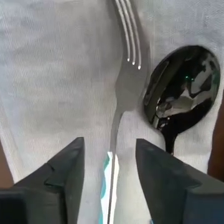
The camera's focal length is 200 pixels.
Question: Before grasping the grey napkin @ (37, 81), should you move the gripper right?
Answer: no

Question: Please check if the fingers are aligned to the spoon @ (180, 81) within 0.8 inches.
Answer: no

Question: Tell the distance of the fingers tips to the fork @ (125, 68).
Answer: 4.3 centimetres

